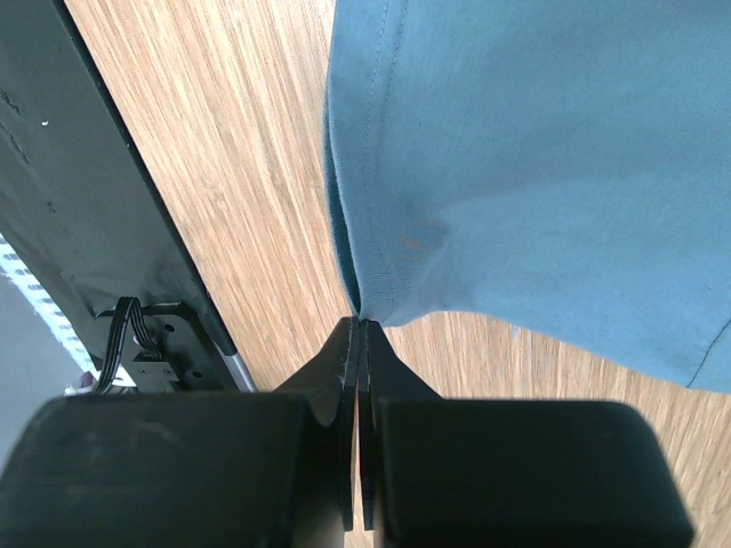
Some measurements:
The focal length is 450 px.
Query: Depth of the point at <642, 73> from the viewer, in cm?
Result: About 15.3 centimeters.
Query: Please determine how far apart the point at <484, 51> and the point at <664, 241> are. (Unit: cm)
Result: approx 11.0 centimeters
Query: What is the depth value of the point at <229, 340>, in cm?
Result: 27.7 centimeters or so.
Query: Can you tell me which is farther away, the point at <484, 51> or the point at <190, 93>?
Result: The farther one is the point at <190, 93>.
